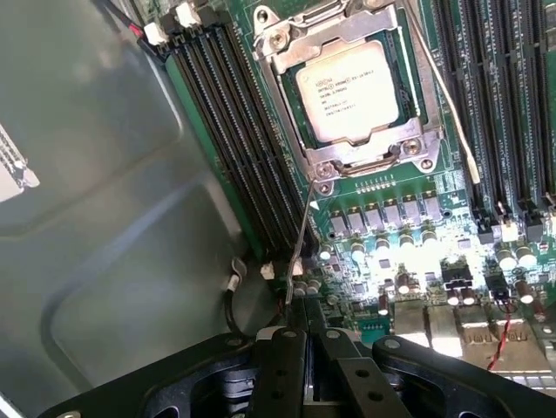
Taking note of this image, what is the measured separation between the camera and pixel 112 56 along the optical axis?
0.163m

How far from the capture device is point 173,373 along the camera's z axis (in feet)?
0.272

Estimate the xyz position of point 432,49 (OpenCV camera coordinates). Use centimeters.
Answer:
(6.9, -7.2, 15.3)

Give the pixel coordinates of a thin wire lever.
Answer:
(301, 235)

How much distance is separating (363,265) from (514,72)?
0.129 metres

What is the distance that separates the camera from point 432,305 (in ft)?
0.720

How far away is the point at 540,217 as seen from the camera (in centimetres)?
16.6

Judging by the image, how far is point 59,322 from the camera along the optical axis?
116 millimetres

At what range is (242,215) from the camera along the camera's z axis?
22.8cm

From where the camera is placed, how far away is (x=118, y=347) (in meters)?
0.135

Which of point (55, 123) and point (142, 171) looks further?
point (142, 171)

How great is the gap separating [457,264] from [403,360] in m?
0.134

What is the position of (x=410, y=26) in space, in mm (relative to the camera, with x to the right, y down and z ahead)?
(58, -80, 151)

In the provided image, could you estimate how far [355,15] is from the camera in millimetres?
151

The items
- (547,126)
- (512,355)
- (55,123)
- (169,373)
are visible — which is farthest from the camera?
(512,355)

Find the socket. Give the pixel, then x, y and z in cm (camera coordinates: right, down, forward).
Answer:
(369, 155), at (4.8, -2.8, 17.9)

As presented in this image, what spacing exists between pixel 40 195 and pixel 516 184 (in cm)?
20.8

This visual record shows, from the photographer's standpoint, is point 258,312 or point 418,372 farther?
point 258,312

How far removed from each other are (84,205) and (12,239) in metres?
0.029
